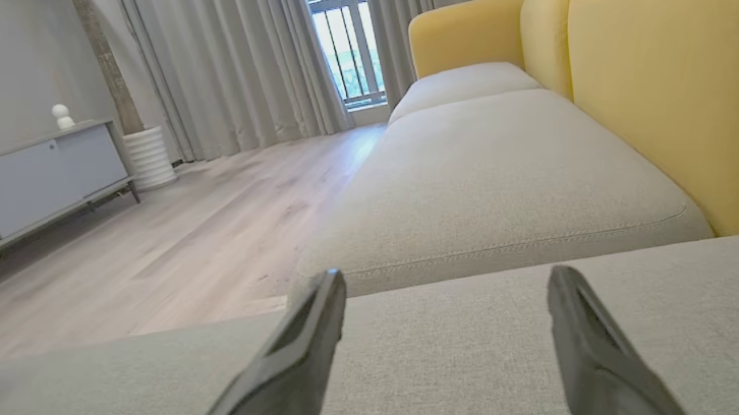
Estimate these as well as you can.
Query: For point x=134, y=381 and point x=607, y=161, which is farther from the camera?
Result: point x=607, y=161
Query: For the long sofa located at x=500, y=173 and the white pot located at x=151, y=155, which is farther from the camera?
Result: white pot
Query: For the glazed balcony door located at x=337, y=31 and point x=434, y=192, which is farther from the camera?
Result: glazed balcony door located at x=337, y=31
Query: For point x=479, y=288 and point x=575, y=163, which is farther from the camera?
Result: point x=575, y=163
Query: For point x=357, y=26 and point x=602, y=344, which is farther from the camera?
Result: point x=357, y=26
